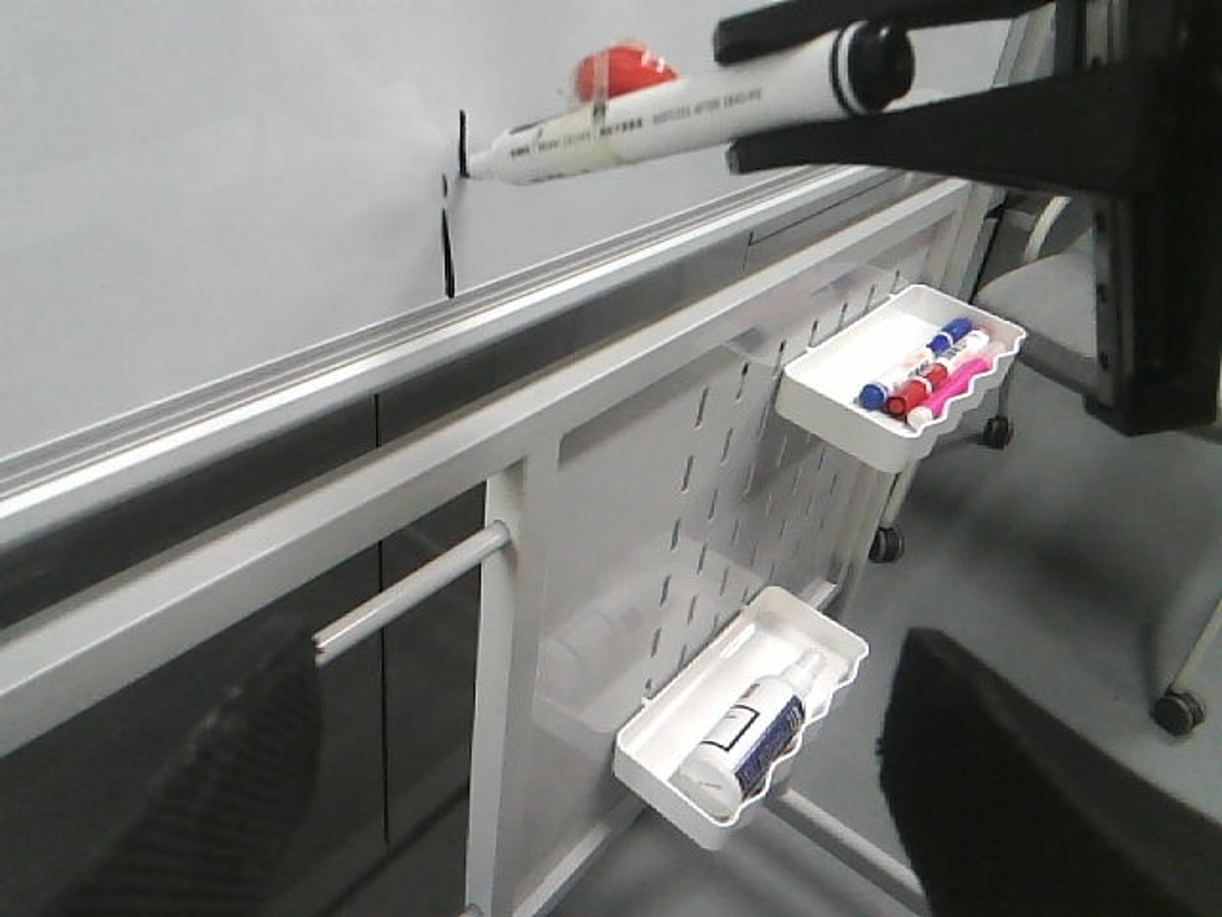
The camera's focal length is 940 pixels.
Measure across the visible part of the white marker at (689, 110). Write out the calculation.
Actual size ≈ 1.5 cm
Opposite edges: (680, 79), (701, 148)
Apparent size = sqrt((701 - 680)^2 + (148 - 79)^2) = 72 px
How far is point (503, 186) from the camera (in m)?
0.284
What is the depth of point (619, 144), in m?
0.209
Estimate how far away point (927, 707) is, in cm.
10.3
